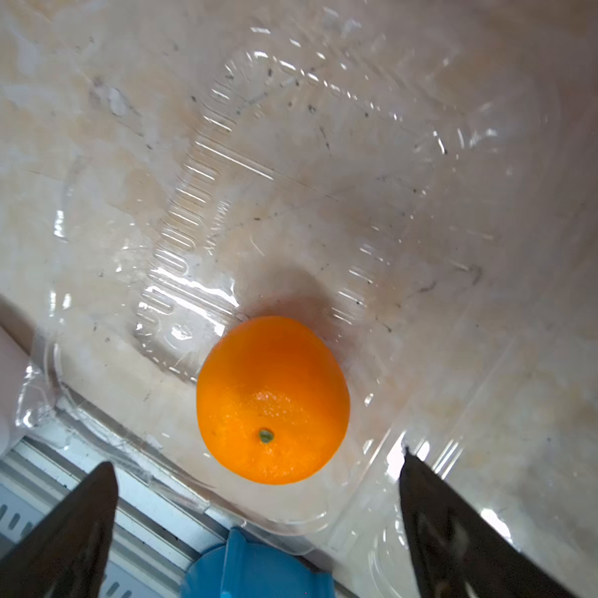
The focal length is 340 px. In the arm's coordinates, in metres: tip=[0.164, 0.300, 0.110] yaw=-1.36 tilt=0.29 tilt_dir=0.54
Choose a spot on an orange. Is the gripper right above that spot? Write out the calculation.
Orange: pixel (272, 387)
Where the gripper would land: (267, 394)
Gap right in the picture ≈ 0.003 m
Gap up in the picture ≈ 0.003 m
Picture right, in the arm's axes = (cos(yaw), sin(yaw)) = (cos(-1.36), sin(-1.36)) = (0.209, -0.978)
Picture up, in the arm's axes = (-sin(yaw), cos(yaw)) = (0.978, 0.209)
Move = gap right × picture right + gap up × picture up = 0.003 × (0.209, -0.978) + 0.003 × (0.978, 0.209) = (0.004, -0.002) m
Target = tip + move = (0.164, 0.300) + (0.004, -0.002) = (0.168, 0.298) m
Distance to move = √(0.004² + (-0.002)²) = 0.004 m
Lined up (within 0.02 m)? 0.004 < 0.02, so yes
